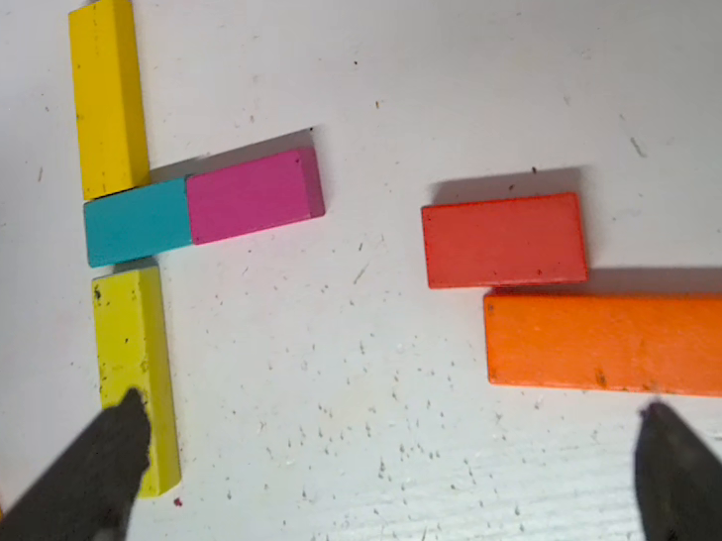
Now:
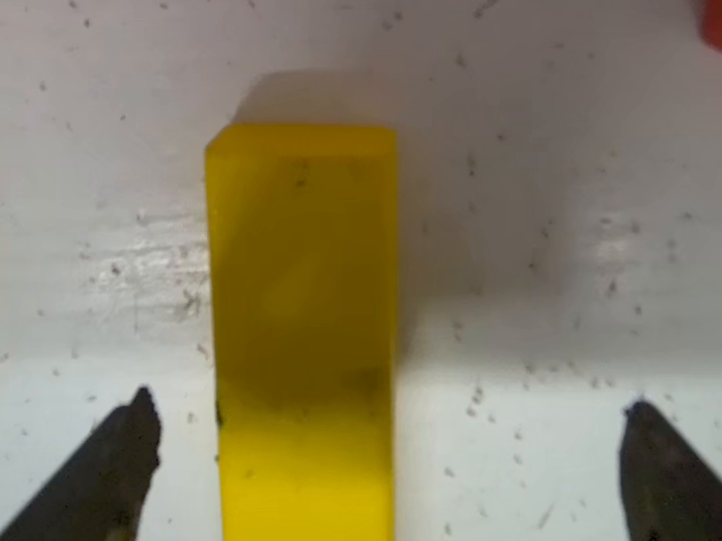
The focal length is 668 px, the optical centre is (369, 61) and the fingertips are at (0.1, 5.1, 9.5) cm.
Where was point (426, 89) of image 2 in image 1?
[340, 316]
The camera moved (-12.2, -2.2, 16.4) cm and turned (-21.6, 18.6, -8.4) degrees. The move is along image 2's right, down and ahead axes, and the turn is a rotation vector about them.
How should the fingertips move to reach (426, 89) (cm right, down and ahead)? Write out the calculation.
Same point in image 1: (340, 316)
Lens distortion: small
With the camera's turn undone = (340, 316) rotated by (21.6, -18.6, 8.4) degrees = (100, 37)
Shift in x = 100 − 426 = -326 px
Pixels from centre = 100 − 369 = -269 px
Depth = (focal length × move right − pixels from centre × move ahead) / shift = (668 × (-12.2) − (-269) × 16.4) / (-326) = (-8149.6 − (-4411.6)) / (-326) = -3738 / (-326) = 11.5 cm
Right of the camera = (x − centre x) × depth / focal length = (426 − 369) × 11.5 / 668 = 1.0 cm
Down from the camera = (y − centre y) × depth / focal length = (89 − 61) × 11.5 / 668 = 0.5 cm
From the fingertips = (right, down, depth) − fingertips = (1.0, 0.5, 11.5) − (0.1, 5.1, 9.5) = (0.9, -4.6, 2.0) cm
Would closing now pinch that exact spot? no
